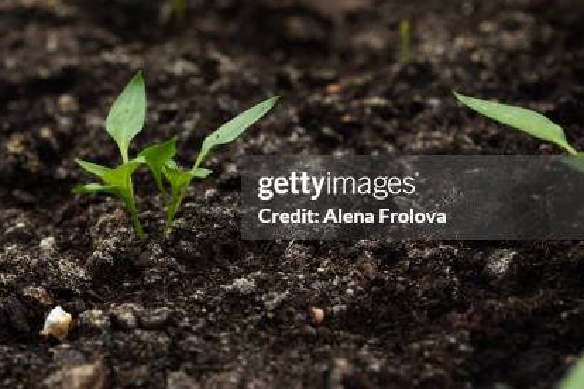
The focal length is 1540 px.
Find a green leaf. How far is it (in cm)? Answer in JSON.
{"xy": [519, 120], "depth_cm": 40.7}
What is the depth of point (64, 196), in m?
0.462
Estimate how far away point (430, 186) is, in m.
0.438
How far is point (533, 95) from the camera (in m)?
0.481
